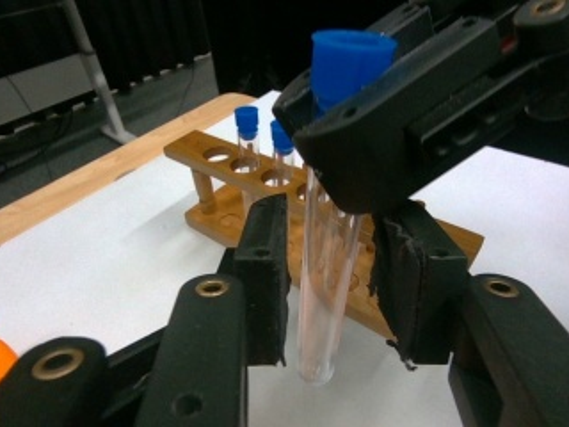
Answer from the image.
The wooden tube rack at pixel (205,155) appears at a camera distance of 305 millimeters.
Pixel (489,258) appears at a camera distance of 308 millimeters.
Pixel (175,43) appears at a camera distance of 2396 millimeters.
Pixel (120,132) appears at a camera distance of 1778 millimeters.
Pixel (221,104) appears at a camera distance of 615 millimeters.
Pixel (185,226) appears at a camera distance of 367 millimeters.
